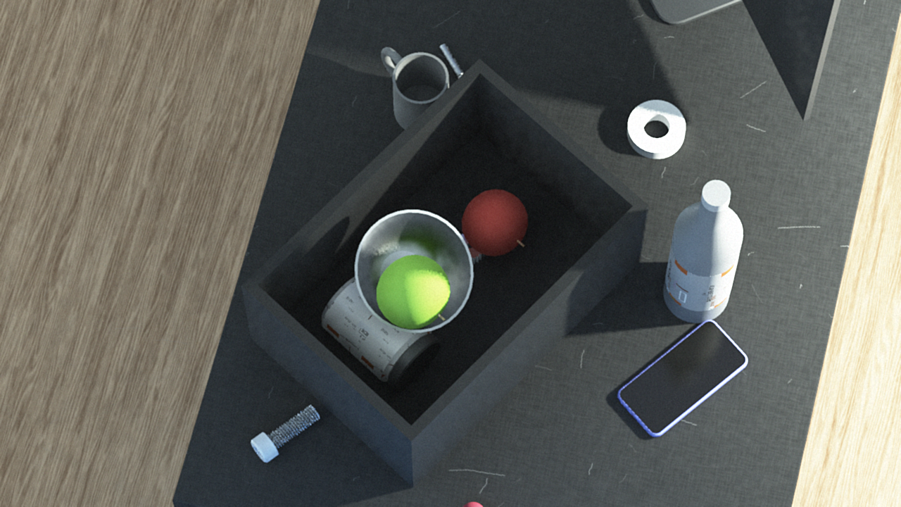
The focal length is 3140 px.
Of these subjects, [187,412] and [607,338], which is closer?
[607,338]

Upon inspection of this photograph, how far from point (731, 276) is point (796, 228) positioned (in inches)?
6.92

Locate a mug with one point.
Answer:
[414, 83]

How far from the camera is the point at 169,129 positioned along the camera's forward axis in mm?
4422

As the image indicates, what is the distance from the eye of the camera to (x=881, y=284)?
4.34 metres

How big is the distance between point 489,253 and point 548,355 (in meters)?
0.14

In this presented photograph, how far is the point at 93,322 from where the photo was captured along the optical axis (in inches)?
169.95

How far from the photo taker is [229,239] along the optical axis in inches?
171.71

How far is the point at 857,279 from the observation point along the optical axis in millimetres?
4339

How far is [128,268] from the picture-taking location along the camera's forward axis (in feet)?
14.26

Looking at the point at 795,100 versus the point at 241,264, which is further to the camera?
the point at 241,264

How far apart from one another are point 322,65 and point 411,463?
0.54 meters

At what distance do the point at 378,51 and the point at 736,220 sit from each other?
1.763 feet

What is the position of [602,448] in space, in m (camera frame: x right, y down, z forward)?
(0.172, 0.222, 3.560)

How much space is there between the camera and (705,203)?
10.995ft

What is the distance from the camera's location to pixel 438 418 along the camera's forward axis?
11.179 ft

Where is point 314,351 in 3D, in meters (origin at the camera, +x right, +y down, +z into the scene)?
(-0.148, 0.106, 3.423)

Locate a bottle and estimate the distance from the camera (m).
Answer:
(703, 256), 3.433 m
